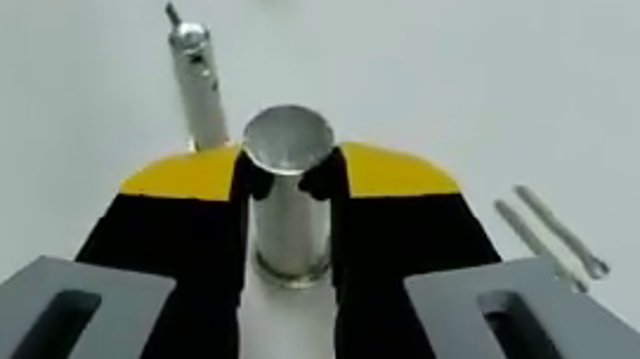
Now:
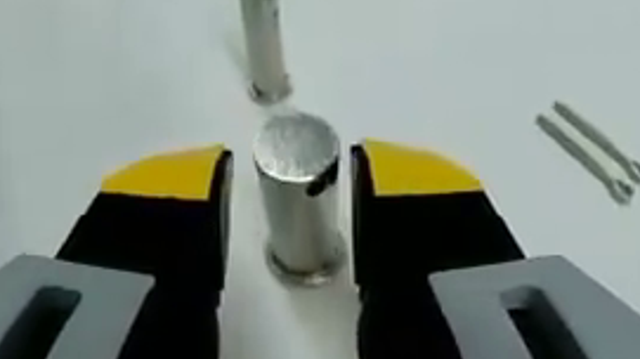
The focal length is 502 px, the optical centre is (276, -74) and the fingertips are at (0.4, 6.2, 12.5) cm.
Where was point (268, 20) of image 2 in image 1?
[205, 92]
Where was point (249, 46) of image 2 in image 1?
[186, 111]
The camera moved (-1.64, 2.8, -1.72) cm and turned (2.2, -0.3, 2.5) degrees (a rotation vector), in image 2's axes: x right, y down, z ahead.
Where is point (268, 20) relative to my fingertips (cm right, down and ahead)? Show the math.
Same point in image 1: (205, 92)
Lens distortion: small
With the camera's turn undone = (205, 92) rotated by (-2.2, 0.3, -2.5) degrees = (215, 116)
Disparity in y = 116 − 20 = 96 px
Pixels from centre = 116 − (-74) = 190 px
Depth = (focal length × move down − pixels from centre × move ahead) / disparity = (502 × 2.8 − 190 × (-1.72)) / 96 = (1405.6 − (-326.8)) / 96 = 1732.4 / 96 = 18.0 cm
Right of the camera = (x − centre x) × depth / focal length = (268 − 276) × 18.0 / 502 = -0.3 cm
Down from the camera = (y − centre y) × depth / focal length = (20 − (-74)) × 18.0 / 502 = 3.4 cm
Offset = (right, down, depth) − fingertips = (-0.3, 3.4, 18.0) − (0.4, 6.2, 12.5) = (-0.7, -2.8, 5.5) cm
Is that point where the fingertips would close? no
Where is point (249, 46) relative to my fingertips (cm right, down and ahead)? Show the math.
Same point in image 1: (186, 111)
Lens distortion: too large to triangulate
Estimated depth ≈ 18.2 cm
Right of the camera = (x − centre x) × depth / focal length = (249 − 276) × 18.2 / 502 = -1.0 cm
Down from the camera = (y − centre y) × depth / focal length = (46 − (-74)) × 18.2 / 502 = 4.4 cm
Offset = (right, down, depth) − fingertips = (-1.0, 4.4, 18.2) − (0.4, 6.2, 12.5) = (-1.4, -1.8, 5.7) cm
Is that point where the fingertips would close? no
